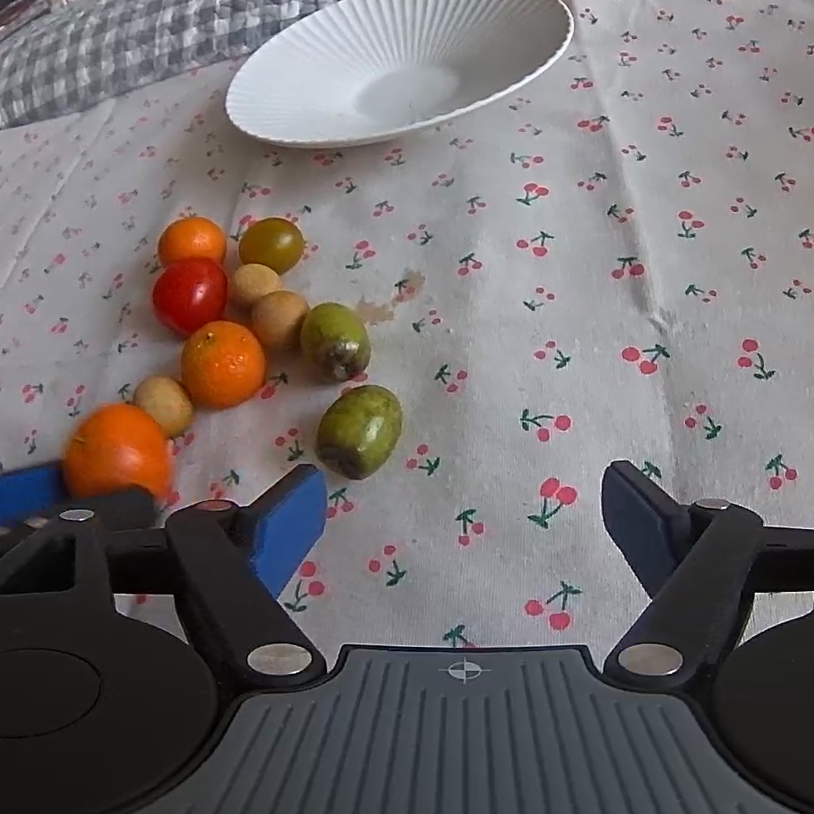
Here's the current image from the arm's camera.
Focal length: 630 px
the green fruit at [336, 342] span across (centimetres) ... 3.2
point-to-point distance the mandarin at [222, 365]–the white ribbed plate at [382, 63] (centimetres) ... 26.3
